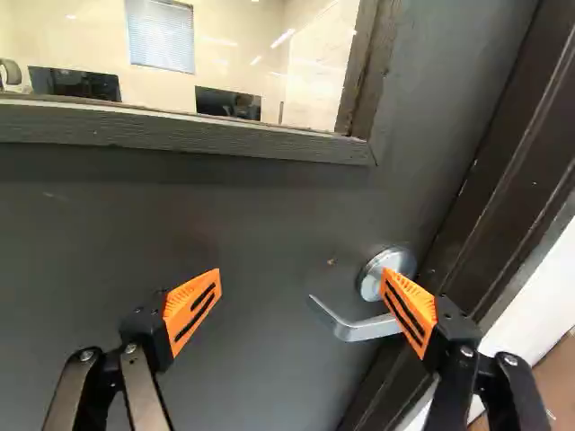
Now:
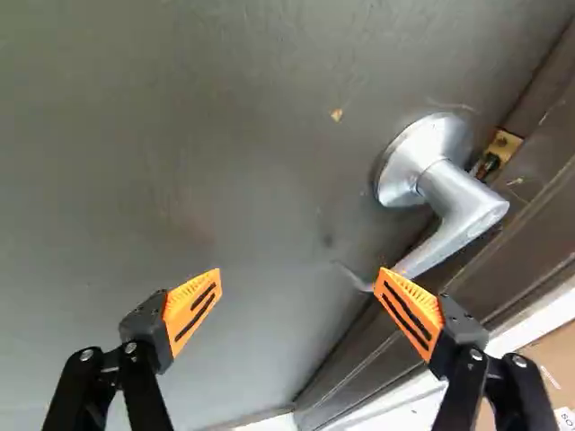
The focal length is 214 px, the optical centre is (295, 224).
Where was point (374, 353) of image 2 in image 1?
[373, 399]
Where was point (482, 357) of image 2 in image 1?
on the gripper
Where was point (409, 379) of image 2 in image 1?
[402, 417]
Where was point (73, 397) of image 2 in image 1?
on the gripper
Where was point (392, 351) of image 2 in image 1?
[386, 395]
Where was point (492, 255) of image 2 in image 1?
hidden
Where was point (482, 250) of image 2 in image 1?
hidden
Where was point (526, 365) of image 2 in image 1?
on the gripper
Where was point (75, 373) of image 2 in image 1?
on the gripper
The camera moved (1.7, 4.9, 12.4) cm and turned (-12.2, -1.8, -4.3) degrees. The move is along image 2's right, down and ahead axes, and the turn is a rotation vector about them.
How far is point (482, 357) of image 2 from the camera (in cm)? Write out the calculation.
In image 1: it moves with the camera, so can't triangulate
Depth by eye ~ 9.8 cm
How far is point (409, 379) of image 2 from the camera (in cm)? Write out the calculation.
In image 1: (402, 417)
Lens distortion: small
Without the rotation = (402, 417) rotated by (12.2, 1.8, 4.3) degrees = (383, 355)
Disparity in x = 383 - 409 = -26 px
Pixels from centre = 383 - 295 = 88 px
Depth = (focal length * move right - pixels from centre * move ahead) / disparity = (214 * 1.7 - 88 * 12.4) / (-26) = (363.8 - 1091.2) / (-26) = -727.4 / (-26) = 28.0 cm
